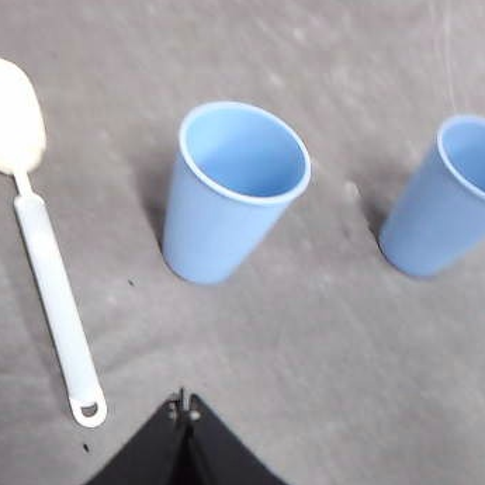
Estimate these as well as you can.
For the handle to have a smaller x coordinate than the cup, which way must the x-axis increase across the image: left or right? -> right
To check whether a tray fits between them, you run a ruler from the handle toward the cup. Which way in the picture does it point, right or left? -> right
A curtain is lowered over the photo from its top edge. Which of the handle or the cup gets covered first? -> the cup
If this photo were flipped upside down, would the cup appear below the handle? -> yes
